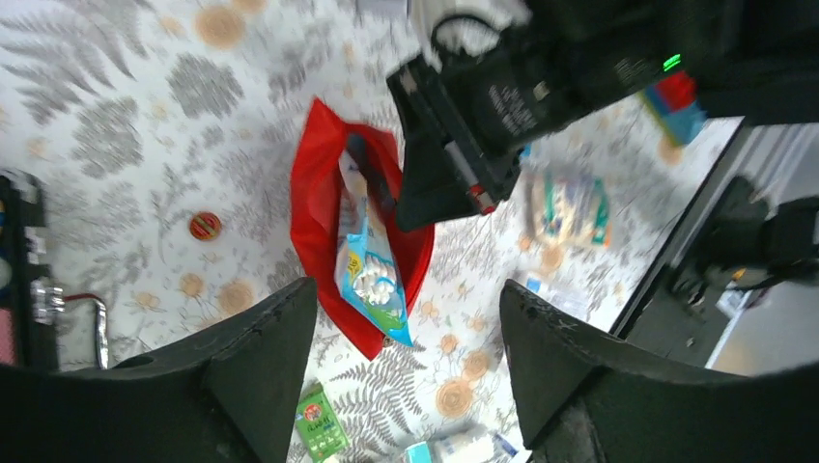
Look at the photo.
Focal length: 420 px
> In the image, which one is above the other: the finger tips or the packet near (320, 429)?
the finger tips
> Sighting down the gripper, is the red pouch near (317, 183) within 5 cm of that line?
no
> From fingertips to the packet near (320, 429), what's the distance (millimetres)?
286
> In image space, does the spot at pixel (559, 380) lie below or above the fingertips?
below
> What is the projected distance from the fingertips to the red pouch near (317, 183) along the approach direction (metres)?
0.125
